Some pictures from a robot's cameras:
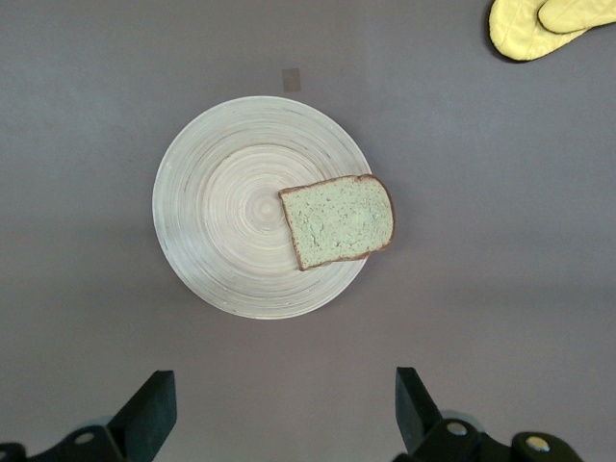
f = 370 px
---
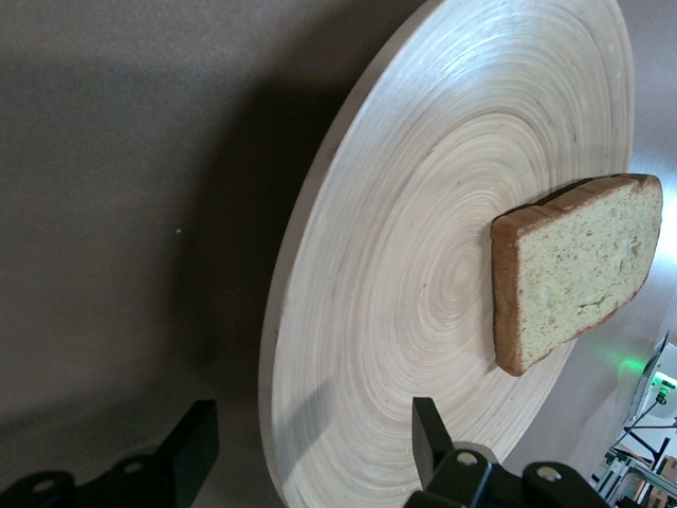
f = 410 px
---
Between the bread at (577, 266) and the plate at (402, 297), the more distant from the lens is the bread.
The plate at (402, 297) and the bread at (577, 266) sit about 0.14 m from each other.
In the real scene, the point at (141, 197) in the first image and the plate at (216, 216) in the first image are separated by 0.11 m, point to point.
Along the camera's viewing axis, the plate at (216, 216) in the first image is 0.53 m out.
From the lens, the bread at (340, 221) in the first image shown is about 0.49 m away.
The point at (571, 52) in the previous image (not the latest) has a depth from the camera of 0.50 m.
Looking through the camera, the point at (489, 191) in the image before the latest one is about 0.53 m away.
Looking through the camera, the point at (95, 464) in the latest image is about 0.14 m away.
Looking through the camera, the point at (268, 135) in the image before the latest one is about 0.50 m away.
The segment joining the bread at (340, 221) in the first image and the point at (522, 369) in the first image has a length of 0.39 m.
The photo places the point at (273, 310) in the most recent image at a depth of 0.12 m.
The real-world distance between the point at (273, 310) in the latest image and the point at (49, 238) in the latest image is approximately 0.06 m.
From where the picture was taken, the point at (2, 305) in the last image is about 0.11 m away.
